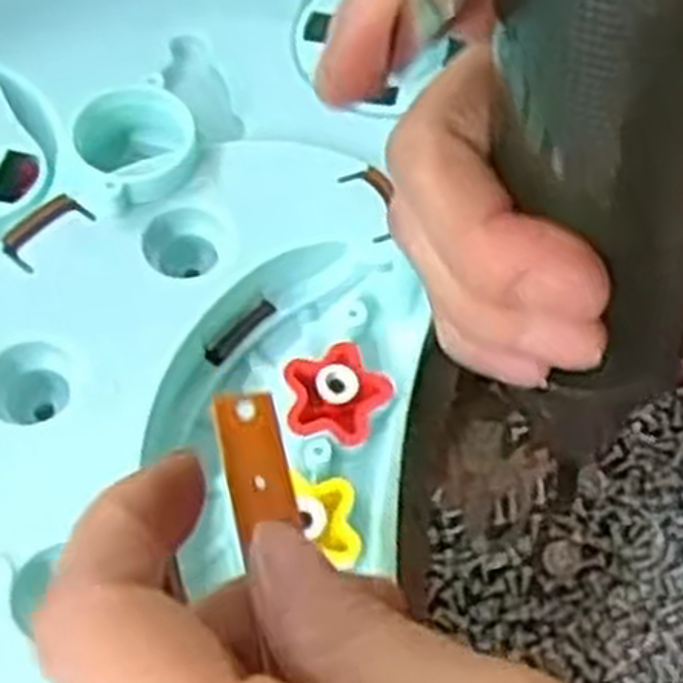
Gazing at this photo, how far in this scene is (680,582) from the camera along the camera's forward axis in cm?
29.9

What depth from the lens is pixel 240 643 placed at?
19.9 centimetres

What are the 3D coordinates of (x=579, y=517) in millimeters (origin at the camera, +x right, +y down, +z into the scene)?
(63, 46, 311)

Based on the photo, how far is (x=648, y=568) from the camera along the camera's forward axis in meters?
0.302

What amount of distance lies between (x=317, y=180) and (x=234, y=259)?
32 millimetres

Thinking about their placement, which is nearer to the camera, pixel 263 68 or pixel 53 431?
pixel 53 431

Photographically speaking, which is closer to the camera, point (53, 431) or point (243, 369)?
point (53, 431)

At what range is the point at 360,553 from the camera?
0.277 m

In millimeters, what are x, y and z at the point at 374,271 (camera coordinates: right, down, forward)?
(9, -18, 302)

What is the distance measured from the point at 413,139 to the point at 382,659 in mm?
87

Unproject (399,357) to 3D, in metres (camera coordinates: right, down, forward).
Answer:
(0.015, 0.004, 0.299)

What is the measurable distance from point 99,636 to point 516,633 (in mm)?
153

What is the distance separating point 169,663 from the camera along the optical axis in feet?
0.541

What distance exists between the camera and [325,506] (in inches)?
10.90

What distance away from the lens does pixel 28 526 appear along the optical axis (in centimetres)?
26.5

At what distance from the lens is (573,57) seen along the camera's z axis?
17.2 cm

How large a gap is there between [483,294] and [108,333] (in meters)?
0.116

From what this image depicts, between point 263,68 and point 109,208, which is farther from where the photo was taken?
point 263,68

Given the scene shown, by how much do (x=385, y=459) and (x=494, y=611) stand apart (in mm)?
49

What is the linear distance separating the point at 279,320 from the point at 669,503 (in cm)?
11.4

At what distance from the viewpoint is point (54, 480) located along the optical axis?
0.892 feet
